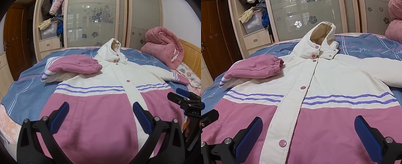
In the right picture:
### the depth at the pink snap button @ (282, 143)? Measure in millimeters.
~177 mm.

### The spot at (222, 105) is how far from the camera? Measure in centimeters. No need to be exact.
~28 cm.

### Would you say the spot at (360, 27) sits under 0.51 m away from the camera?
No.

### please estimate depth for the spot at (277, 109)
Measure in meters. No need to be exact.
~0.25 m.

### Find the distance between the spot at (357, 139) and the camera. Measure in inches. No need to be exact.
~6 in.

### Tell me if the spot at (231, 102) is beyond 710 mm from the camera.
No.

